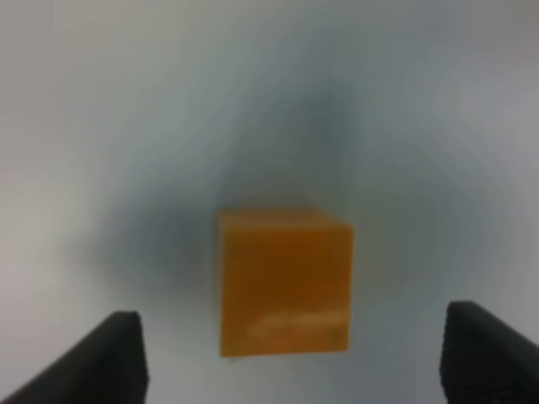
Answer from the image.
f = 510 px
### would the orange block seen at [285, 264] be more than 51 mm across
No.

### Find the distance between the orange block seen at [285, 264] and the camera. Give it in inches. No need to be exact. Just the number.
6

